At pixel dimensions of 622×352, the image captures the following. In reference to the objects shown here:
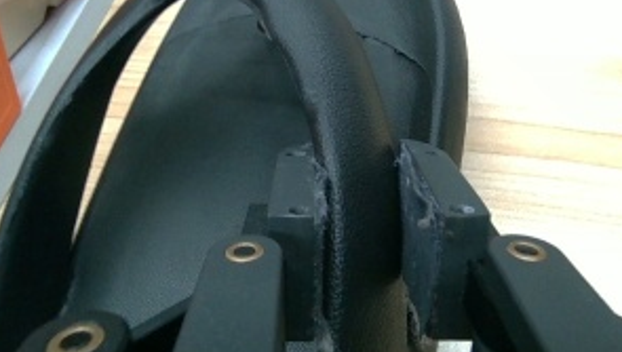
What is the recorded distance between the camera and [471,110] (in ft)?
0.524

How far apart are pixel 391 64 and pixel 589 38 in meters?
0.079

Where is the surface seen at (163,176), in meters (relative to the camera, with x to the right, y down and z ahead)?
(-0.049, 0.000, 0.155)

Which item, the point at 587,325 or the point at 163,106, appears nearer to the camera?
the point at 587,325

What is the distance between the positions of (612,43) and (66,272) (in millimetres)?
204

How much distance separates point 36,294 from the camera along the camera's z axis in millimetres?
136

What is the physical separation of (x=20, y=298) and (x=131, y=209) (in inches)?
1.50

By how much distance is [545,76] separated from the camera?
0.161 meters

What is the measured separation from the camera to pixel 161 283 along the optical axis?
0.123 meters

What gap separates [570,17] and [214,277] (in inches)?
6.73

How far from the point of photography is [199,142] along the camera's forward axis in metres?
0.161

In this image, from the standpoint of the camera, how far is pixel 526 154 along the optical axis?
14.8 centimetres

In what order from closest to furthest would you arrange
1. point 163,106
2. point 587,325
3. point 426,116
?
point 587,325 → point 426,116 → point 163,106

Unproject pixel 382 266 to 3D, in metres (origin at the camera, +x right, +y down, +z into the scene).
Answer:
(0.013, 0.017, 0.085)

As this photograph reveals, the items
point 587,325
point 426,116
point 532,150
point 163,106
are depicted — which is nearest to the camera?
point 587,325

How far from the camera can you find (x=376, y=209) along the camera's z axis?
0.284 feet

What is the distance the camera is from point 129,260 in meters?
0.136

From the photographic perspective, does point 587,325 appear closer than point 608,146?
Yes

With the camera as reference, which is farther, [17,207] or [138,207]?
[138,207]

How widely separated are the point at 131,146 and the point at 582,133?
0.155m

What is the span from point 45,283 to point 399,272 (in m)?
0.110

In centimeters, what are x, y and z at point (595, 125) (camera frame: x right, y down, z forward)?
(9.4, -1.7, 14.8)

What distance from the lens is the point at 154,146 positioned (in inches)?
6.42
